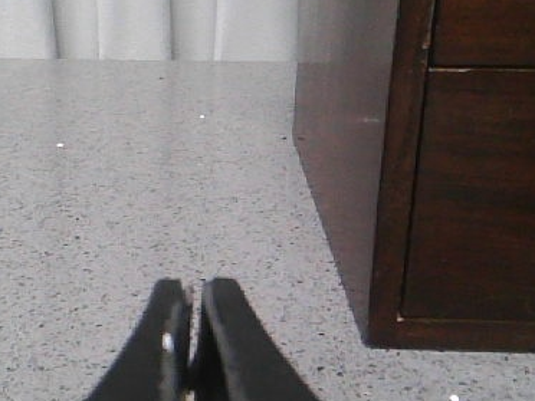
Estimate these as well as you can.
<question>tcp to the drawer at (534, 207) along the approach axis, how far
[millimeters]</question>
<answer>Something like 138 millimeters.</answer>
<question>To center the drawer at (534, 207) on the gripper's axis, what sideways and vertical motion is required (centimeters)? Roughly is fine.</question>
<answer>Move the gripper 13 centimeters to the right and 5 centimeters down.</answer>
